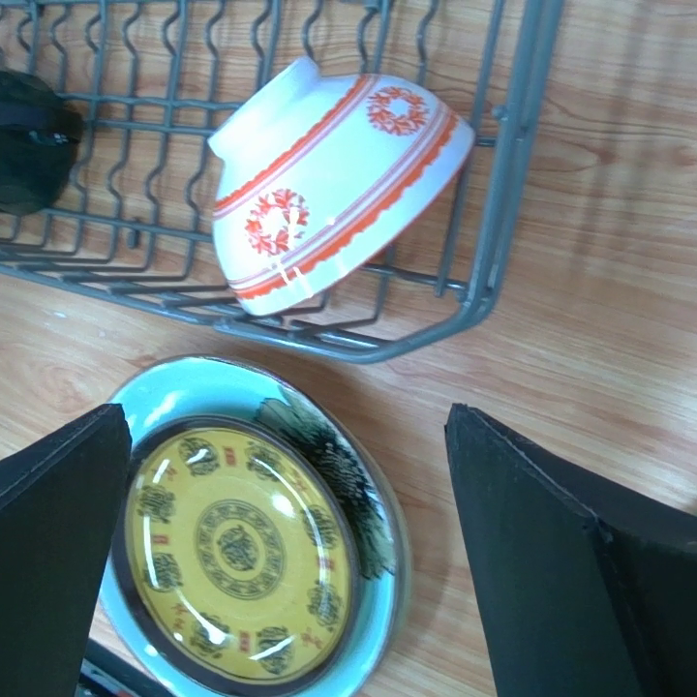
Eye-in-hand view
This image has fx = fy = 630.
In the frame, the white bowl at pixel (341, 148) relative to the dark grey rack at pixel (105, 250) is on the right.
depth from camera, the dark grey rack at pixel (105, 250) vs the white bowl at pixel (341, 148): farther
